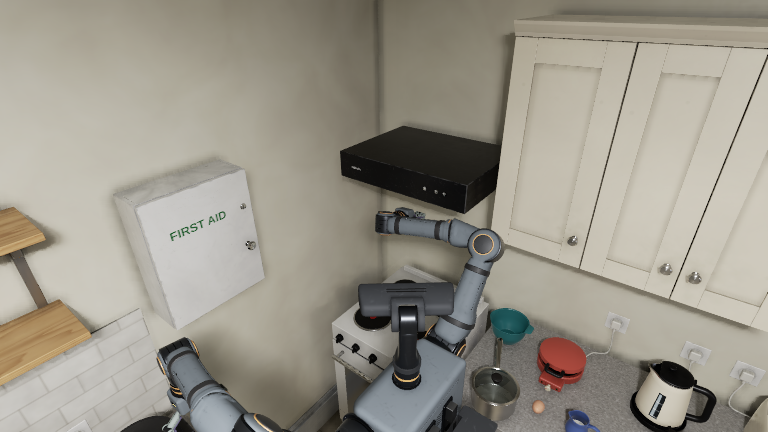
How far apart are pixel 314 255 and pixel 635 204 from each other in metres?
1.38

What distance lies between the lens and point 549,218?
1430 mm

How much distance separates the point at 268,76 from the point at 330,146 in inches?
18.04

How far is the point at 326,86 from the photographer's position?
1786 mm

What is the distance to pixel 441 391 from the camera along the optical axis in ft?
3.09

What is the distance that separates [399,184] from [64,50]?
1.08 m

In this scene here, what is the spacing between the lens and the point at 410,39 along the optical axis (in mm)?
1857

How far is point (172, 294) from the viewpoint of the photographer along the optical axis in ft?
4.31

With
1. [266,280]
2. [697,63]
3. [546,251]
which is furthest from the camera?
[266,280]

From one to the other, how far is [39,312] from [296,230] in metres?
0.95

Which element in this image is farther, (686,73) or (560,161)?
(560,161)

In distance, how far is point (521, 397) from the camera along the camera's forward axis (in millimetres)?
1638

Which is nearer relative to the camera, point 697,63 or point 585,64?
point 697,63

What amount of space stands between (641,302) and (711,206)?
685 millimetres

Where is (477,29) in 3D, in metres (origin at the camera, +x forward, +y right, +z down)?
(1.656, 0.374, -0.746)

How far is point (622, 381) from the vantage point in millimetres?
1699

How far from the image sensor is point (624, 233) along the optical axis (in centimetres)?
129.5

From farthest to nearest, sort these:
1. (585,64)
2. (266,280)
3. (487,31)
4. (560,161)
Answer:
(266,280) > (487,31) > (560,161) > (585,64)

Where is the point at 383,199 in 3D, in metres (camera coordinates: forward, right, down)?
(2.353, -0.003, -0.094)

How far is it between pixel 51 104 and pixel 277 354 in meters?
1.41

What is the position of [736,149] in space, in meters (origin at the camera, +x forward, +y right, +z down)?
(1.041, 0.887, -0.167)

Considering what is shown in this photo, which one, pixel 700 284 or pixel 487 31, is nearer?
pixel 700 284

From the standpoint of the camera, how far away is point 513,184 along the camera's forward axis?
1456 millimetres
